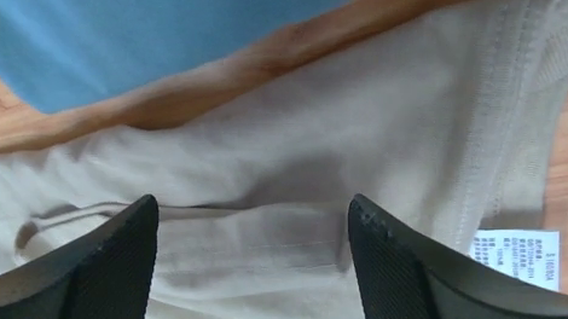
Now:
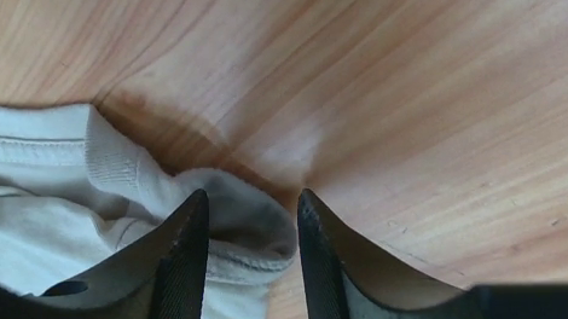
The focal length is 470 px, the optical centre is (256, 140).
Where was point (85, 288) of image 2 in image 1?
on the gripper
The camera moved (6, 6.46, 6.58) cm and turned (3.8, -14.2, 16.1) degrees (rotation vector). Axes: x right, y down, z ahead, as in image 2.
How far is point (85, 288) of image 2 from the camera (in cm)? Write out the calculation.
Same point in image 1: it moves with the camera, so can't triangulate
Depth by eye ≈ 7.7 cm
